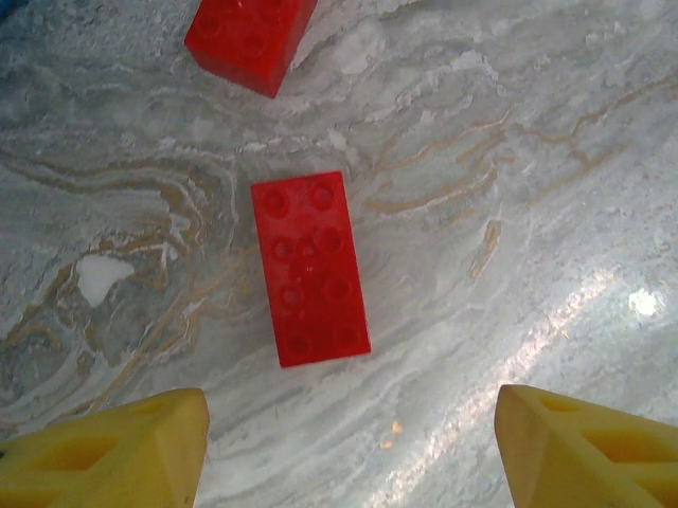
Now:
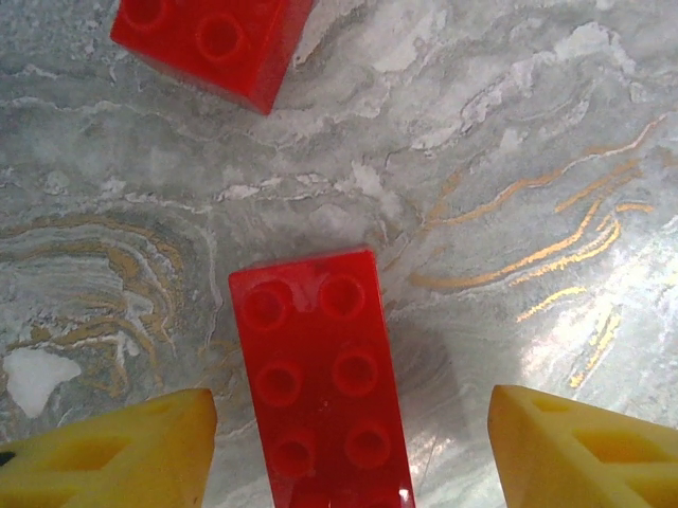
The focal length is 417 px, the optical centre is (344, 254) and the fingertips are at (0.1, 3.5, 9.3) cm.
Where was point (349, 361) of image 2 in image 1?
[326, 238]
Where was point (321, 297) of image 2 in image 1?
[309, 199]
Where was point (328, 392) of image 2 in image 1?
[313, 257]
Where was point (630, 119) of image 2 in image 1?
[498, 106]
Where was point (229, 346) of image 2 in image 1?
[242, 251]
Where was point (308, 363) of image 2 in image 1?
[300, 240]
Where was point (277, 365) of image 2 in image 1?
[280, 240]
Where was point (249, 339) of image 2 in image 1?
[263, 225]
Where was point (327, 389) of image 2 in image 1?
[312, 256]
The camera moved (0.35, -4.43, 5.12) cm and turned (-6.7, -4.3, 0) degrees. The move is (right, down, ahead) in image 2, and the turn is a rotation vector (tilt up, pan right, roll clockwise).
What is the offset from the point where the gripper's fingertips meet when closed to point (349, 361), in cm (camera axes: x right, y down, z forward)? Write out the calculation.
In image 1: (326, 238)
Lens distortion: small
Without the rotation = (326, 238) rotated by (6.7, 4.3, 0) degrees = (357, 189)
Parallax in y = 189 - 361 = -172 px
Pixels from centre = 189 - 254 = -65 px
Depth = (focal length · move down - pixels from centre · move ahead) / parallax = (417 · (-4.43) - (-65) · 5.12) / (-172) = (-1847.31 - (-332.8)) / (-172) = -1514.51 / (-172) = 8.8 cm
Right of the camera = (x - centre x) · depth / focal length = (349 - 344) · 8.8 / 417 = 0.1 cm
Down from the camera = (y - centre y) · depth / focal length = (361 - 254) · 8.8 / 417 = 2.3 cm
From the fingertips = (right, down, depth) - fingertips = (0.1, 2.3, 8.8) - (0.1, 3.5, 9.3) = (0.0, -1.2, -0.5) cm
Would closing now pinch that exact spot? maybe
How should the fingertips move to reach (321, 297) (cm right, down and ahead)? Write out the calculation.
In image 1: (309, 199)
Lens distortion: small
Without the rotation = (309, 199) rotated by (6.7, 4.3, 0) degrees = (340, 149)
Parallax in y = 149 - 297 = -148 px
Pixels from centre = 149 - 254 = -105 px
Depth = (focal length · move down - pixels from centre · move ahead) / parallax = (417 · (-4.43) - (-105) · 5.12) / (-148) = (-1847.31 - (-537.6)) / (-148) = -1309.71 / (-148) = 8.8 cm
Right of the camera = (x - centre x) · depth / focal length = (321 - 344) · 8.8 / 417 = -0.5 cm
Down from the camera = (y - centre y) · depth / focal length = (297 - 254) · 8.8 / 417 = 0.9 cm
From the fingertips = (right, down, depth) - fingertips = (-0.5, 0.9, 8.8) - (0.1, 3.5, 9.3) = (-0.6, -2.6, -0.5) cm
Would closing now pinch that exact spot? no
